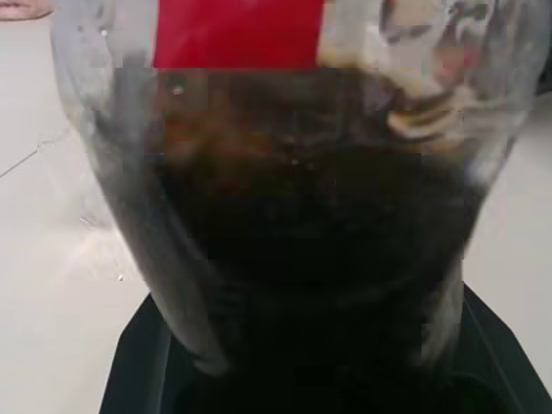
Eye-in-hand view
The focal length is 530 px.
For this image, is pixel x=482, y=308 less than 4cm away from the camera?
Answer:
Nope.
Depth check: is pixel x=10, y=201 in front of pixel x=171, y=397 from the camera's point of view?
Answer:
Nope.
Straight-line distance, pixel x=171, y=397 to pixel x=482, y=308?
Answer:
Around 4.3cm.
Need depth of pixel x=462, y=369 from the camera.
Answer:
The camera is 6.7cm from pixel x=462, y=369.
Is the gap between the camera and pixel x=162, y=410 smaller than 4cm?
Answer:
Nope.
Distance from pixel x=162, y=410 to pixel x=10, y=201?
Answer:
The distance is about 24.9cm.
